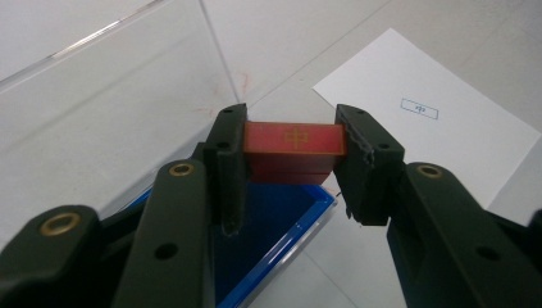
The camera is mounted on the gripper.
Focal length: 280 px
The camera's distance to point <145, 84> is greater than its distance to the blue tray located at <288, 217> by 4.8 centimeters.
The camera's distance to point <90, 105> is greater than its distance to point <221, 135> by 11.4 centimeters.
The camera's distance to point <528, 78> is greater than its distance to point <4, 212> by 7.6 centimeters.
The camera's distance to point <49, 48> is greater than its distance to point <276, 199> by 5.2 centimeters.
Straight-line distance, point <90, 105> to the blue tray located at <288, 217>: 16.3 centimeters.
Going straight from point <4, 212> to point <276, 199> covers 16.4 centimeters.
As the crow flies, point <49, 48> to point <528, 78> is 40.5 centimeters.
